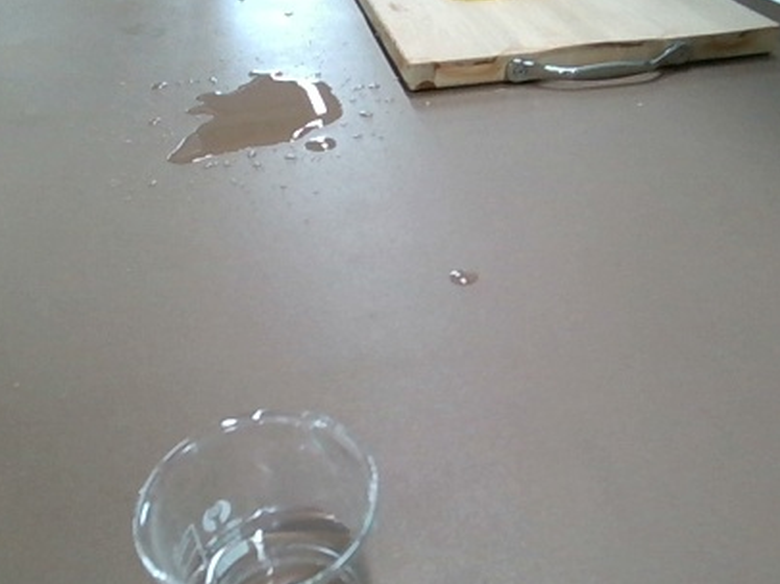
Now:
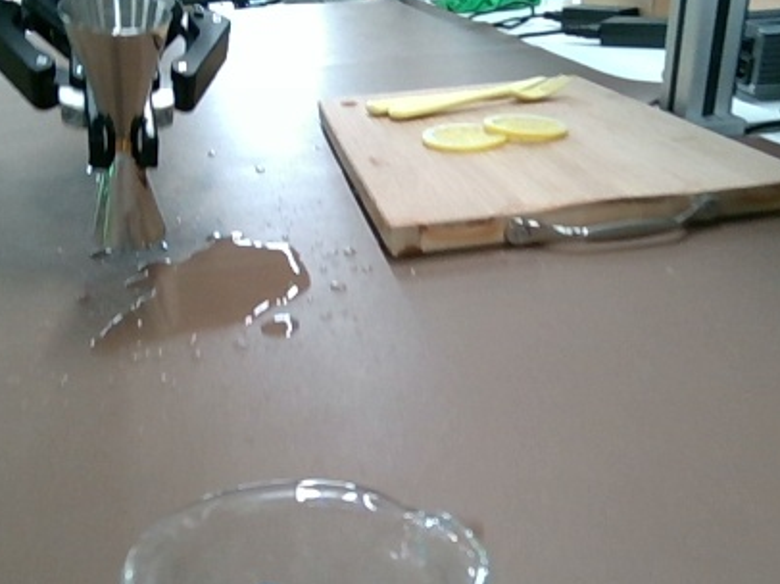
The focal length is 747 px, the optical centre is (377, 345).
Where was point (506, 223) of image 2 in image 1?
[506, 63]
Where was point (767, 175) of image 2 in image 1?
[735, 24]
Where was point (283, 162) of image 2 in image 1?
[309, 6]
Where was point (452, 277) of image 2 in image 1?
[460, 107]
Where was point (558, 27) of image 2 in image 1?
out of view
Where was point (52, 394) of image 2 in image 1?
[148, 191]
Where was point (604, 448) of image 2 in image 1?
[568, 227]
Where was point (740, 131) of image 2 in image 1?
out of view
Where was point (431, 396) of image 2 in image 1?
[441, 193]
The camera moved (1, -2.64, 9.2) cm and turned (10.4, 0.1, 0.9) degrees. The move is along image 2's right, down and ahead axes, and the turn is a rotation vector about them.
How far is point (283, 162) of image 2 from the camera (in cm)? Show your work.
Match in image 1: (309, 6)
Lens distortion: small
Without the rotation = (309, 6) rotated by (-10.4, -0.1, -0.9) degrees = (308, 160)
Parallax in x = 308 - 283 = 25 px
Pixels from centre = 308 - 377 = -69 px
Depth = (focal length * move right - pixels from centre * move ahead) / parallax = (747 * 1 - (-69) * 9.2) / 25 = (747 - (-634.8)) / 25 = 1381.8 / 25 = 55.3 cm
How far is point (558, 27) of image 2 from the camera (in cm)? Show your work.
Match in image 1: out of view, so can't triangulate
Estimated depth ~ 109.6 cm
